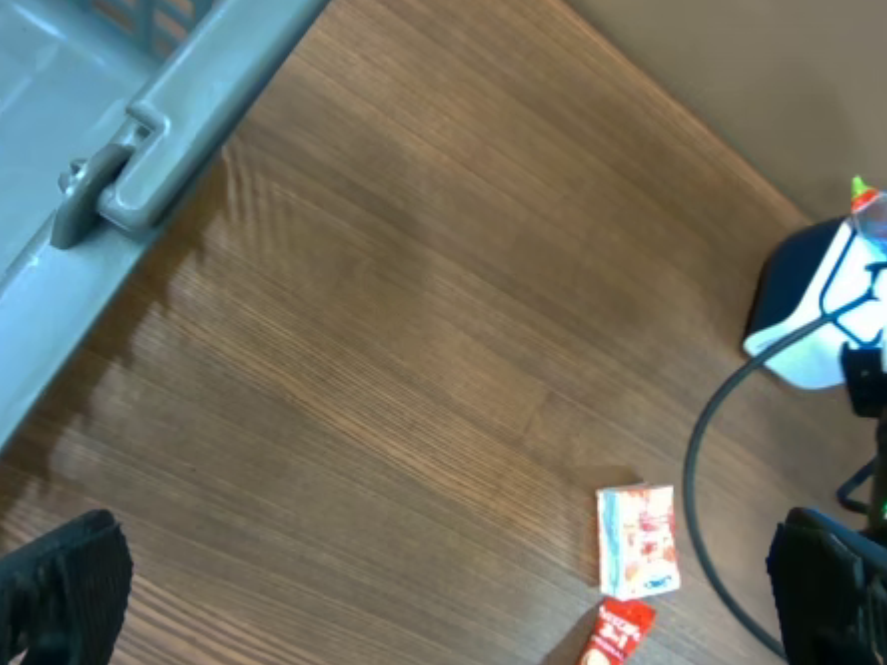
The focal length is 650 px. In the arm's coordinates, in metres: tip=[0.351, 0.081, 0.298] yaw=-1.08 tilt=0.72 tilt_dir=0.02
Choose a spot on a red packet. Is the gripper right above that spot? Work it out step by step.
Red packet: at (626, 616)
Where the gripper would land: (251, 456)
Offset right in the picture: about 0.252 m
Offset up in the picture: about -0.109 m
Picture right, in the arm's axes = (cos(yaw), sin(yaw)) = (cos(-1.08), sin(-1.08)) = (0.471, -0.882)
Picture up, in the arm's axes = (-sin(yaw), cos(yaw)) = (0.882, 0.471)
Move = offset right * picture right + offset up * picture up = 0.252 * (0.471, -0.882) + (-0.109) * (0.882, 0.471) = (0.023, -0.274) m
New position = tip + move = (0.351, 0.081) + (0.023, -0.274) = (0.374, -0.193) m
Length of the move = sqrt(0.023^2 + (-0.274)^2) = 0.275 m
Lined up (within 0.02 m)? 0.275 >= 0.02, so no
